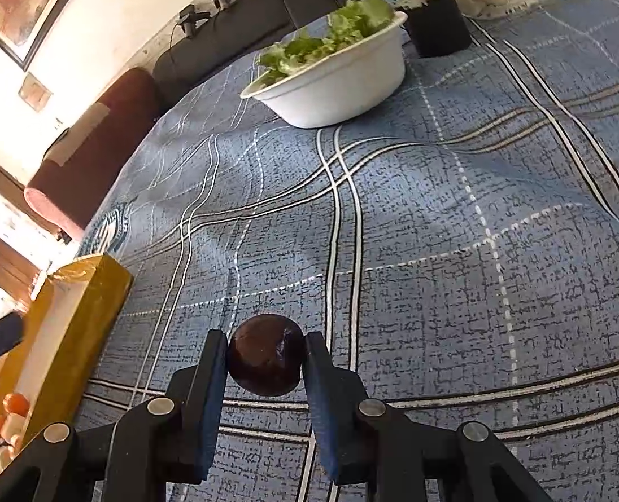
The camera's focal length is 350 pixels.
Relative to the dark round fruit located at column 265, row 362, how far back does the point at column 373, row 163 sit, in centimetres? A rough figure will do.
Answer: approx. 9 cm
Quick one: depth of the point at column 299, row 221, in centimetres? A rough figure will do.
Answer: approx. 23 cm
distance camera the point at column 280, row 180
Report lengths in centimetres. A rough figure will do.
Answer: approx. 27 cm
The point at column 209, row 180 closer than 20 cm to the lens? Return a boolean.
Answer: false
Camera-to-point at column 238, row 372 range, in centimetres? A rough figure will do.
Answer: approx. 11 cm
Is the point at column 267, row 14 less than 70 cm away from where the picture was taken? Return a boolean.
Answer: false
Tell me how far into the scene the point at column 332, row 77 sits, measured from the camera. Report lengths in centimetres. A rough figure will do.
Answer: approx. 21 cm
